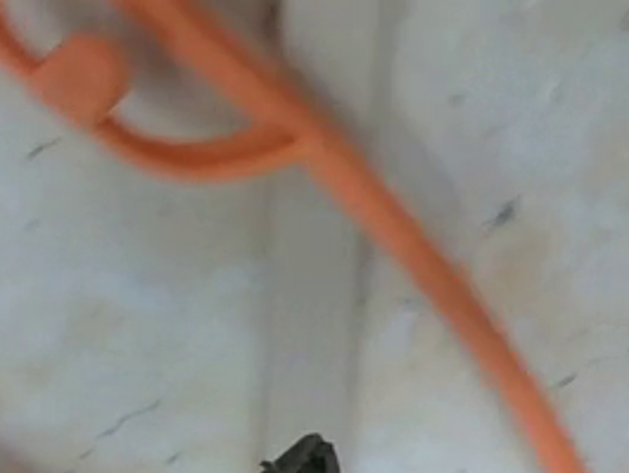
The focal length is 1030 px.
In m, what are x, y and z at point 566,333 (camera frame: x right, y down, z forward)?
(0.049, 0.019, 0.195)

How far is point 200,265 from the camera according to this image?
7.49 inches

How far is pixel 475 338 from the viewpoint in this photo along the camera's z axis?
19.2 centimetres

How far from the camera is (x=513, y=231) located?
0.188 m

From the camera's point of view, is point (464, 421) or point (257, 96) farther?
point (464, 421)

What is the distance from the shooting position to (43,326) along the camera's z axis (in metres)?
0.194

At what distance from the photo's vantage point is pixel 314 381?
0.649 feet

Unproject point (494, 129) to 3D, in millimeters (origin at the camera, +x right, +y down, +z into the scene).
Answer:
(32, -19, 183)

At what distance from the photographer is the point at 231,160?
0.177 m

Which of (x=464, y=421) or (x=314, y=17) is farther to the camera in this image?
(x=464, y=421)

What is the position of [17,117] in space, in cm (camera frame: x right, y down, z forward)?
(-4.8, -1.9, 18.2)

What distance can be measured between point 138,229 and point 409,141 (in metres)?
0.050

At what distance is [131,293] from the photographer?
0.192m

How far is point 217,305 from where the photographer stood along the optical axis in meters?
0.193

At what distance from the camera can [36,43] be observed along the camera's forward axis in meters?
0.178

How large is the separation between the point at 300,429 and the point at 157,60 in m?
0.073

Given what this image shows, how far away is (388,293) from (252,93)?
0.046 m

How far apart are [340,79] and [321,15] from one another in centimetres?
1.1
